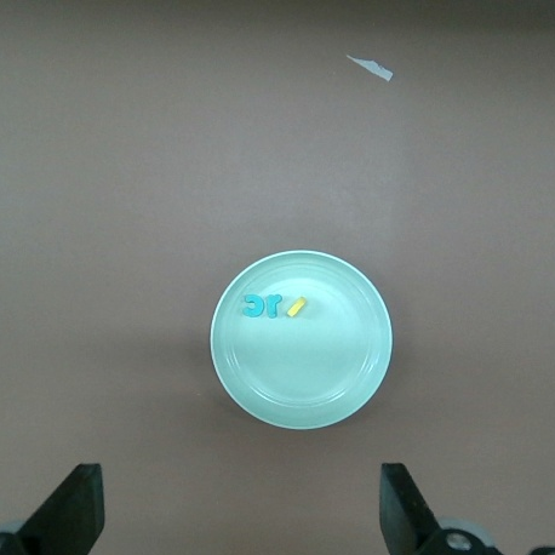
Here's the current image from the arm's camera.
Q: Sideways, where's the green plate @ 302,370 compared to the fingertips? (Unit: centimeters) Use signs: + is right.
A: +4.3
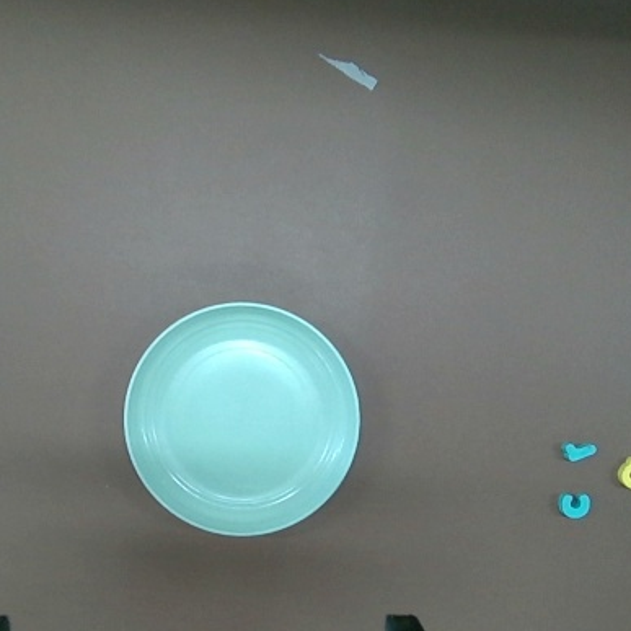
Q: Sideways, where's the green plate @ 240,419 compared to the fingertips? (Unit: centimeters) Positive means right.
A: +1.0
